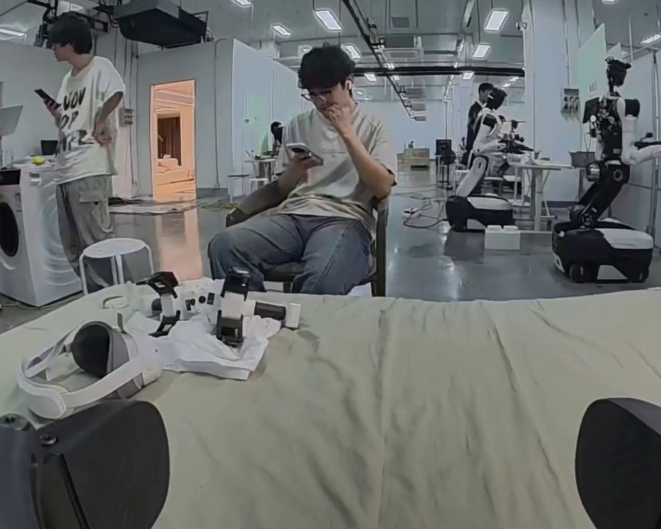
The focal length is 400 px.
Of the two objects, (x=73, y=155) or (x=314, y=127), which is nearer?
(x=314, y=127)

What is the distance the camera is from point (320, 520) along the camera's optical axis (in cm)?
38.6

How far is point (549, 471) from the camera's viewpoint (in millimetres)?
408

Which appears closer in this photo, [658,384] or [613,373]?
[658,384]

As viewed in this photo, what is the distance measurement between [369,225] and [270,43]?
23.977 feet

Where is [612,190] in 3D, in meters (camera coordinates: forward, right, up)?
(2.238, 1.887, 0.449)

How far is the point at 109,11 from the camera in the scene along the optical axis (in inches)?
216.16

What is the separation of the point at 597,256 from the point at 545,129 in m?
3.617

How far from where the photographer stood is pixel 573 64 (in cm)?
465.0

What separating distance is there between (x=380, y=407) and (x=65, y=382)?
0.548 meters

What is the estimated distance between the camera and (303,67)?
1.380 m

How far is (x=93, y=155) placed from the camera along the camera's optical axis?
1831 millimetres

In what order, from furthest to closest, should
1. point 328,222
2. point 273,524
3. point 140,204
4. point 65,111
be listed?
point 140,204, point 65,111, point 328,222, point 273,524

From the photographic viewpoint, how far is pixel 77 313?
0.953 m

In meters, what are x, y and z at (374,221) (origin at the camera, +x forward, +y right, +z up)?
(1.546, 0.168, 0.165)

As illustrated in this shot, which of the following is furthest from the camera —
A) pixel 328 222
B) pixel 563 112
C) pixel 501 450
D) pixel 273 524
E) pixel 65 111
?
pixel 563 112

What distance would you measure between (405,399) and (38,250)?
238.0 centimetres

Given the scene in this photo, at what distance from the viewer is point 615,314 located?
80.4cm

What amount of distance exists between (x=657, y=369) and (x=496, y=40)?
7.475 metres

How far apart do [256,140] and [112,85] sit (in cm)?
565.3

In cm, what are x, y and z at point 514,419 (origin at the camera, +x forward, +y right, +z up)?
(51.9, 25.7, -23.1)

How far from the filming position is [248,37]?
7103 millimetres
